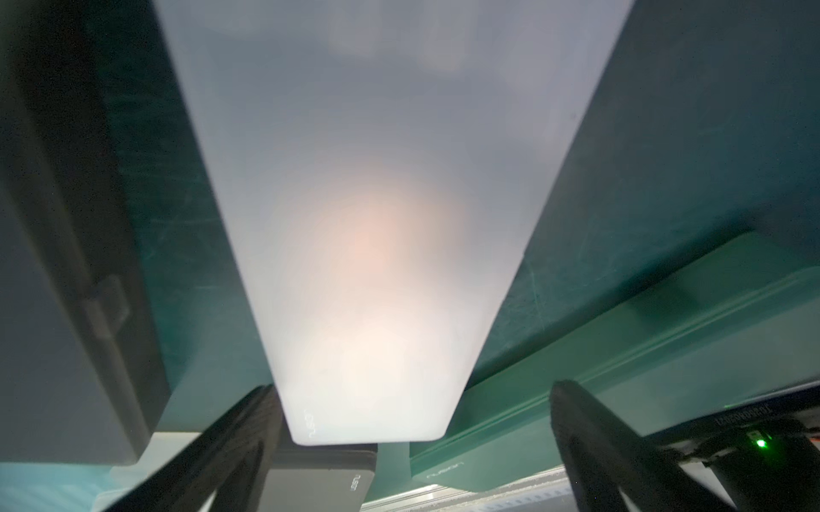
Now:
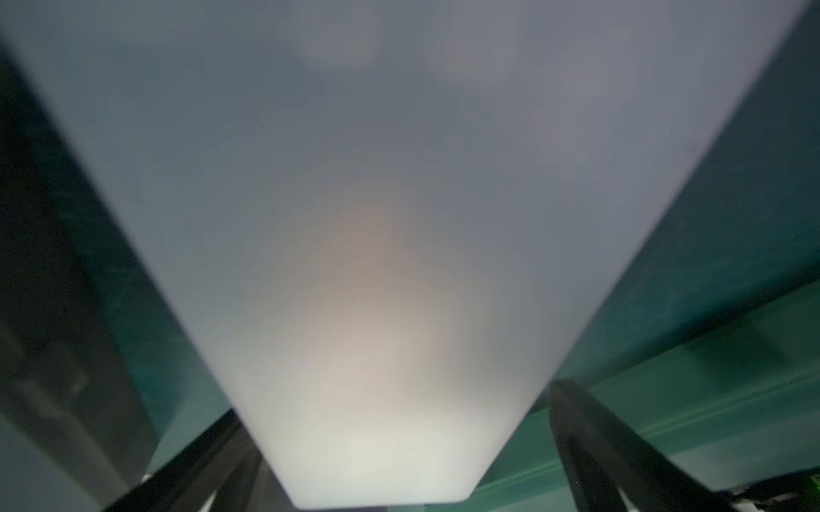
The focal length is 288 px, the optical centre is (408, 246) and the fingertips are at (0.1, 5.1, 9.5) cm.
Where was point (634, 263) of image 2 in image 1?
[577, 226]
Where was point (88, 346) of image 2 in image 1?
[131, 286]
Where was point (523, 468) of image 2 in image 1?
[494, 413]
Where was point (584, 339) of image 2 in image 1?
[543, 295]
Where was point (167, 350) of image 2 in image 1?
[190, 299]
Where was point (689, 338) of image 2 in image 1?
[631, 296]
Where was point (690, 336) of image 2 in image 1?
[631, 294]
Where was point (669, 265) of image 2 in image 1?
[606, 228]
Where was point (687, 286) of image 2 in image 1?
[624, 247]
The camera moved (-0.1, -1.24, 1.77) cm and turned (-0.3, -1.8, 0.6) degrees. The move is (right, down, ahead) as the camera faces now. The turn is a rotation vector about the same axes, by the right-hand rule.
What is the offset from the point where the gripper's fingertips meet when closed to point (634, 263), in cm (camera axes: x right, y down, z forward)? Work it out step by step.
Same point in image 1: (577, 226)
Lens distortion: small
With the camera's turn undone = (577, 226) rotated by (0.3, 1.8, -0.6) degrees = (589, 222)
Disparity in x = 589 - 634 = -45 px
Pixels from centre = 589 - 408 = 181 px
Depth = (focal length * move right - pixels from centre * move ahead) / disparity = (288 * (-0.1) - 181 * 1.77) / (-45) = (-28.8 - 320.37) / (-45) = -349.17 / (-45) = 7.8 cm
Right of the camera = (x - centre x) * depth / focal length = (634 - 408) * 7.8 / 288 = 6.1 cm
Down from the camera = (y - centre y) * depth / focal length = (263 - 246) * 7.8 / 288 = 0.5 cm
Offset = (right, down, depth) - fingertips = (6.1, 0.5, 7.8) - (0.1, 5.1, 9.5) = (6.0, -4.6, -1.7) cm
Would the fingertips close on that exact spot? no
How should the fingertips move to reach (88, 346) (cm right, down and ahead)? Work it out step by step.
Same point in image 1: (131, 286)
Lens distortion: small
With the camera's turn undone = (131, 286) rotated by (0.3, 1.8, -0.6) degrees = (149, 286)
Disparity in x = 149 - 88 = 61 px
Pixels from centre = 149 - 408 = -259 px
Depth = (focal length * move right - pixels from centre * move ahead) / disparity = (288 * (-0.1) - (-259) * 1.77) / 61 = (-28.8 - (-458.43)) / 61 = 429.63 / 61 = 7.0 cm
Right of the camera: about -7.9 cm
Down from the camera: about 2.3 cm
Offset = (right, down, depth) - fingertips = (-7.9, 2.3, 7.0) - (0.1, 5.1, 9.5) = (-8.0, -2.8, -2.5) cm
Would the fingertips close on that exact spot? no
